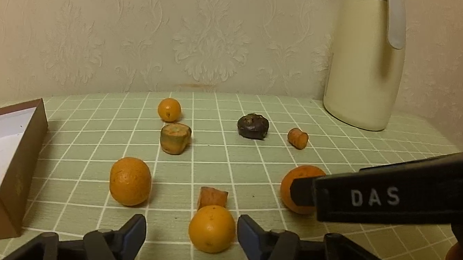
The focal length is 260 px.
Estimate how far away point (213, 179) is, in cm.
24.4
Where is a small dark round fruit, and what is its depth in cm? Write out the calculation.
Position in the image: (251, 125)
Edges: (237, 124), (268, 127)
Span in pixels = sqrt((268 - 237)^2 + (127 - 124)^2) = 31 px
Real span: about 3.9 cm
Distance = focal length * real span / span in pixels = 260 * 3.9 / 31 = 32.7 cm
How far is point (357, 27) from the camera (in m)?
0.290
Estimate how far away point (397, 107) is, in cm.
47.0
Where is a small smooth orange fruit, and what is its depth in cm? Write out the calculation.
Position in the image: (130, 173)
Edges: (129, 206), (131, 157)
Span in pixels = sqrt((131 - 129)^2 + (206 - 157)^2) = 49 px
Real span: about 3.9 cm
Distance = focal length * real span / span in pixels = 260 * 3.9 / 49 = 20.7 cm
